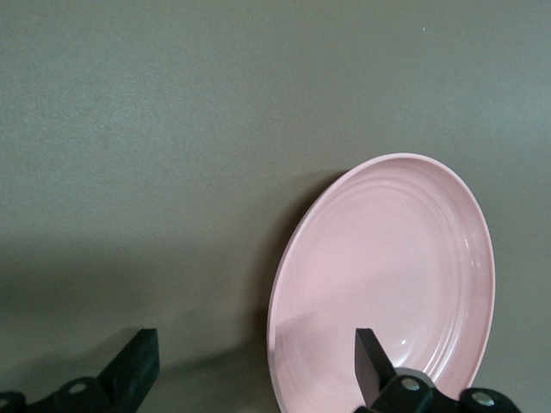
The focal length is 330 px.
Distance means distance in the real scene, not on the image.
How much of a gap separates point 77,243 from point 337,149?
151mm

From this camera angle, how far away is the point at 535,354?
34.0 cm

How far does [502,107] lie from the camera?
300 mm

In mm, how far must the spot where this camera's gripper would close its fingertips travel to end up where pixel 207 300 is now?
32

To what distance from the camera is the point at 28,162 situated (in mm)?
135

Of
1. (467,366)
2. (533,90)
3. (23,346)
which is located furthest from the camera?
(533,90)

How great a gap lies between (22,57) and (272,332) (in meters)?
0.16

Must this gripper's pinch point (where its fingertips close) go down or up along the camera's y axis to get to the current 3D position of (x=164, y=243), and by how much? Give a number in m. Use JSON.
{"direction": "up", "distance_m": 0.046}

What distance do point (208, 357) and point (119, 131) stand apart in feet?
0.40

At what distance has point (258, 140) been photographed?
0.18 metres

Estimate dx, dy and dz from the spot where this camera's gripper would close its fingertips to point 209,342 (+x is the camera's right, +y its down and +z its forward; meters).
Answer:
(-0.026, 0.007, 0.010)

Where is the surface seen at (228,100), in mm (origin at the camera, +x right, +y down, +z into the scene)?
(-26, -58, 176)

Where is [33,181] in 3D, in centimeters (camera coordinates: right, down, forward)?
(-10.1, -1.2, 13.6)

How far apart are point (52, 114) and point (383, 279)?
21.1 cm

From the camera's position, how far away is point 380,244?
0.750 feet

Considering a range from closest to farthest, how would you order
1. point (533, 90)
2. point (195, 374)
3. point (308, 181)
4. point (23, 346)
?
point (23, 346)
point (195, 374)
point (308, 181)
point (533, 90)

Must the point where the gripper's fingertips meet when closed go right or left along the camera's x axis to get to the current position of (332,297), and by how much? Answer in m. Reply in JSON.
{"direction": "right", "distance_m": 0.045}

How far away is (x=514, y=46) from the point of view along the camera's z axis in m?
0.30

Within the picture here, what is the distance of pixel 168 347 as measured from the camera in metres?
0.16

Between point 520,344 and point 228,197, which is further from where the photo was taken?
point 520,344

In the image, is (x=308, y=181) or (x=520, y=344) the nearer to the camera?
(x=308, y=181)

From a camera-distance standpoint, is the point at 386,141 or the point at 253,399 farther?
the point at 386,141

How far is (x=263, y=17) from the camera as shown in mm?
184

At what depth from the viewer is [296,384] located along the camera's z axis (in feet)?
0.62

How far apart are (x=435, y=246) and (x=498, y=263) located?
9.7 centimetres

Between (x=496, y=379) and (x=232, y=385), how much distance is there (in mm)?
267

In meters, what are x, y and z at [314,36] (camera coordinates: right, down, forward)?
(0.022, -0.105, 0.200)
